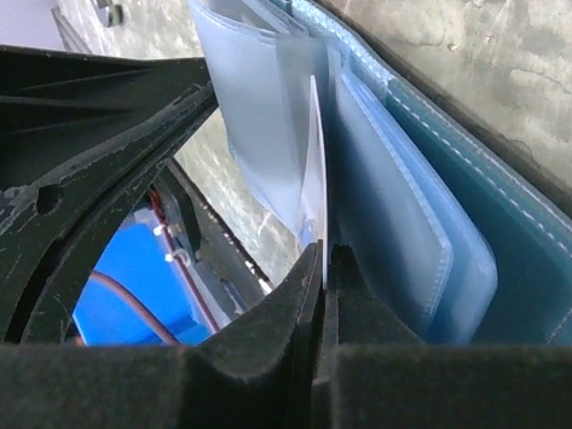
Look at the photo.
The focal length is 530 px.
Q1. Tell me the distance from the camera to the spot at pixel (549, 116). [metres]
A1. 0.082

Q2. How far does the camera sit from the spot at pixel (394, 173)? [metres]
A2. 0.106

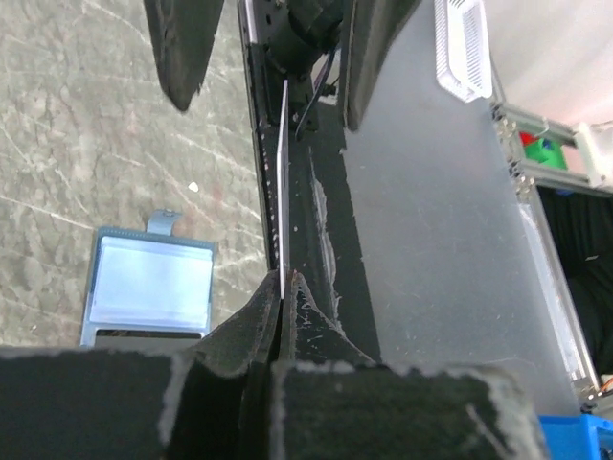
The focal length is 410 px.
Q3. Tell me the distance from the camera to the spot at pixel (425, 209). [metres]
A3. 0.594

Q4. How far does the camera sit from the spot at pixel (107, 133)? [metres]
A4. 0.390

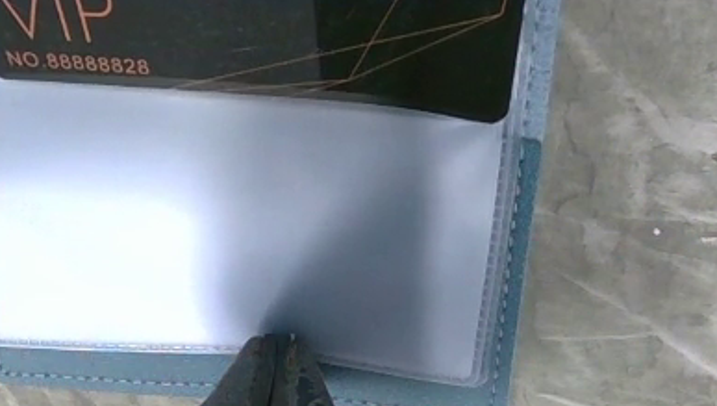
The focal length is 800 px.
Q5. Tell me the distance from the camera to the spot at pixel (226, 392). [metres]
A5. 0.109

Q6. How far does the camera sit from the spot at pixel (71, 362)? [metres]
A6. 0.153

